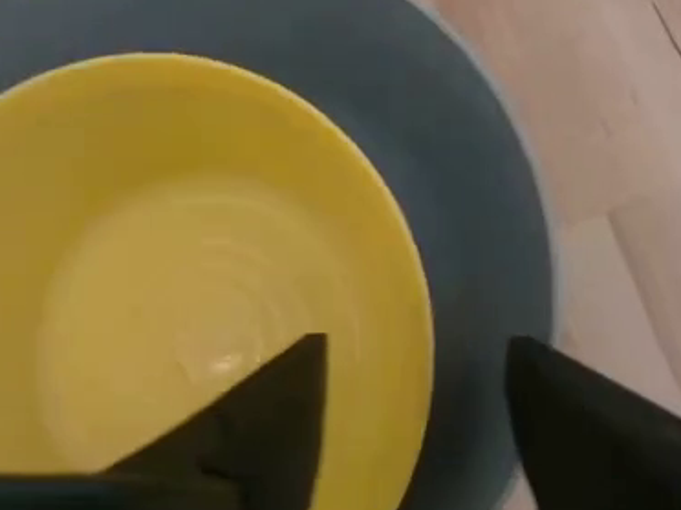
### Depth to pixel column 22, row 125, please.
13.5 centimeters

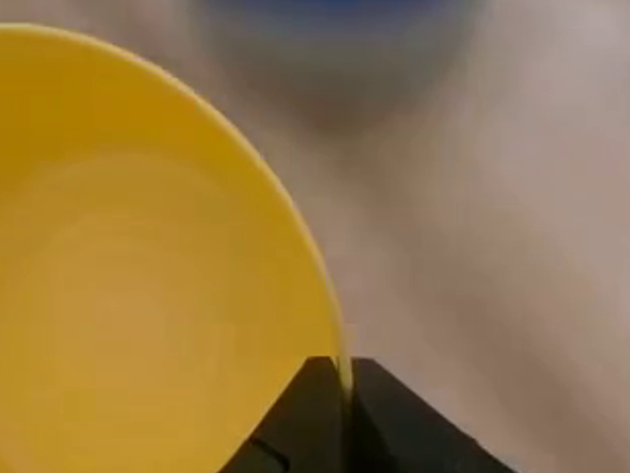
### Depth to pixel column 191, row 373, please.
13.3 centimeters

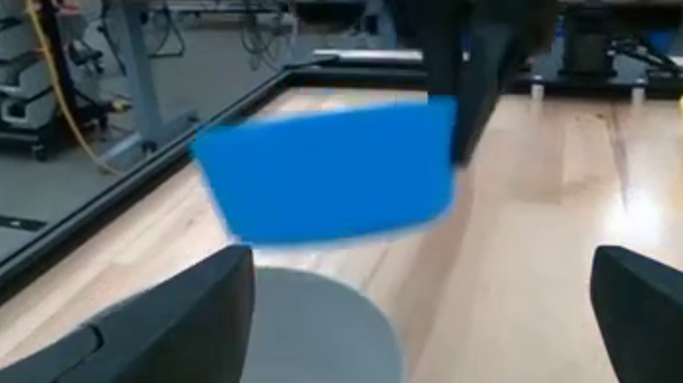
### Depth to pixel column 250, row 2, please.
231.2 centimeters

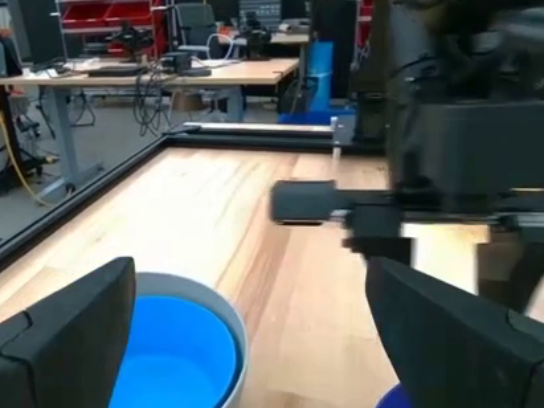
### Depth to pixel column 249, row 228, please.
50.6 centimeters

